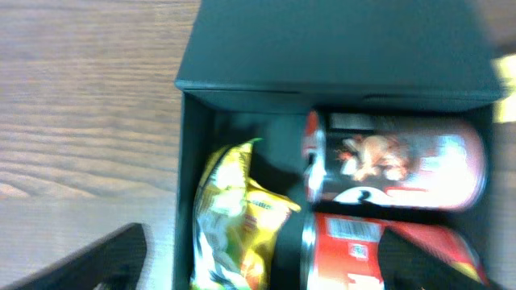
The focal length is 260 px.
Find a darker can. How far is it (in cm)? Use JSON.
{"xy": [388, 160], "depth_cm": 15.8}
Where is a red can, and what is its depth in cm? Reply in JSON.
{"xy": [341, 238], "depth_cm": 16.4}
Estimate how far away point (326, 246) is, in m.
0.161
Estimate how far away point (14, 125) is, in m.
0.271
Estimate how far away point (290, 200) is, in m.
0.232
